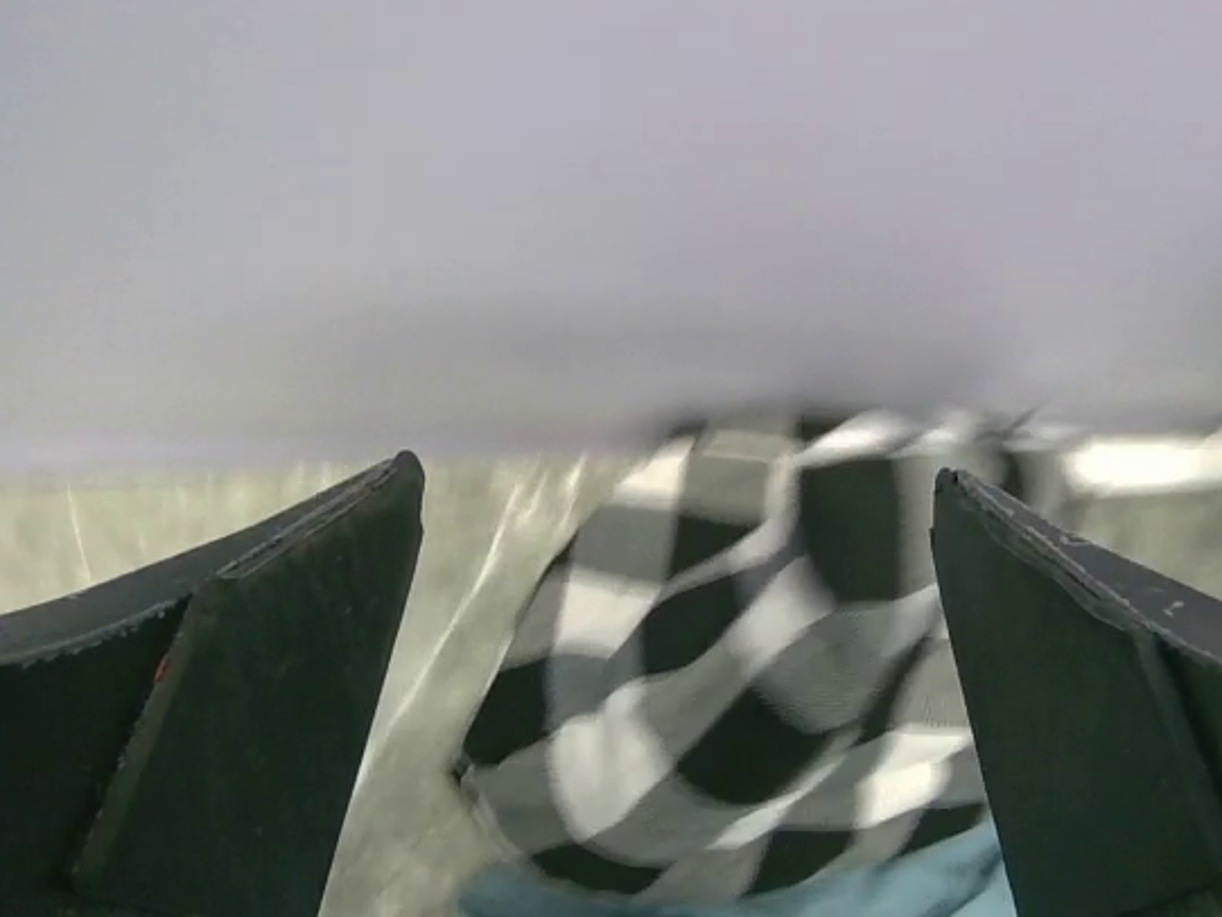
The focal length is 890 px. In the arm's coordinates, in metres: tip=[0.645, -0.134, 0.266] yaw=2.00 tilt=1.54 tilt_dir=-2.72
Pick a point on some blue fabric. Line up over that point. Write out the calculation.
Blue fabric: at (952, 877)
Spot straight below the gripper: (429, 786)
Error right in the picture ≈ 0.228 m
Error up in the picture ≈ -0.012 m
Picture right, in the arm's axes = (cos(yaw), sin(yaw)) = (cos(2.00), sin(2.00)) = (-0.416, 0.909)
Picture up, in the arm's axes = (-sin(yaw), cos(yaw)) = (-0.909, -0.416)
Move = error right × picture right + error up × picture up = 0.228 × (-0.416, 0.909) + (-0.012) × (-0.909, -0.416) = (-0.084, 0.212) m
New position = tip + move = (0.645, -0.134) + (-0.084, 0.212) = (0.561, 0.078) m
Length of the move = √((-0.084)² + 0.212²) = 0.228 m
Lined up before moving (within 0.02 m)? 0.228 ≥ 0.02, so no
